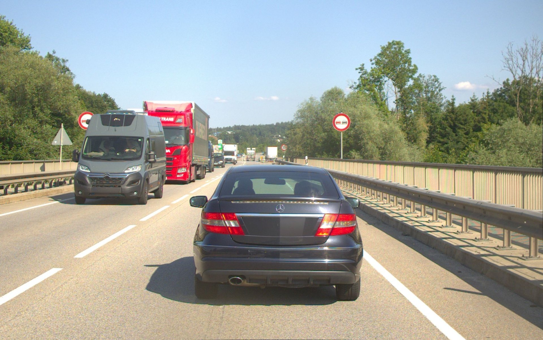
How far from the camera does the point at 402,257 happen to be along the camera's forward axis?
14.2 m

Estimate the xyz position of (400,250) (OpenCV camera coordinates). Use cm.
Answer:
(205, 131, 1522)

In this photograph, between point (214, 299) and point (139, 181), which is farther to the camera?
point (139, 181)

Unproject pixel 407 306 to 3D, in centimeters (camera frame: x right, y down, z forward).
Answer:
(138, 139, 970)

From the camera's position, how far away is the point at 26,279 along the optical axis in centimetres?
1147

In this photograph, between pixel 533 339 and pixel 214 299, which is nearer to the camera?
pixel 533 339

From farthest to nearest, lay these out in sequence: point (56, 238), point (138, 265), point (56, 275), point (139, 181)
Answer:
point (139, 181)
point (56, 238)
point (138, 265)
point (56, 275)

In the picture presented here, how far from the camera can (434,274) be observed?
40.4 feet

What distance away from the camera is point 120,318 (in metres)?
8.94

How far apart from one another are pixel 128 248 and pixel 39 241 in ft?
6.16

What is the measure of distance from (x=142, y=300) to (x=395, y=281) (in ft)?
10.7

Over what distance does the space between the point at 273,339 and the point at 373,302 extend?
2.29 metres

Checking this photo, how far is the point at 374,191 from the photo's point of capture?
101ft

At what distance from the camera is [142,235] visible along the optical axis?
1758cm

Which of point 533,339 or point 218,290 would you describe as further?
point 218,290

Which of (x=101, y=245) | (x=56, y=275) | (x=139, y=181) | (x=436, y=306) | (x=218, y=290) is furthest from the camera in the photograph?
(x=139, y=181)

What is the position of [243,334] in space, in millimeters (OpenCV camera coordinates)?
(-221, 1428, 8331)

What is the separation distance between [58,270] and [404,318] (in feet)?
16.8

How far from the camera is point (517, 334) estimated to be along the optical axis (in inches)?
326

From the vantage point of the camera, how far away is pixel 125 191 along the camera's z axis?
27477 millimetres

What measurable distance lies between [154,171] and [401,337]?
2074 cm

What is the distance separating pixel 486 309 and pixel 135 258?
588 centimetres

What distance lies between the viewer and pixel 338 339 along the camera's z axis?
7989 mm
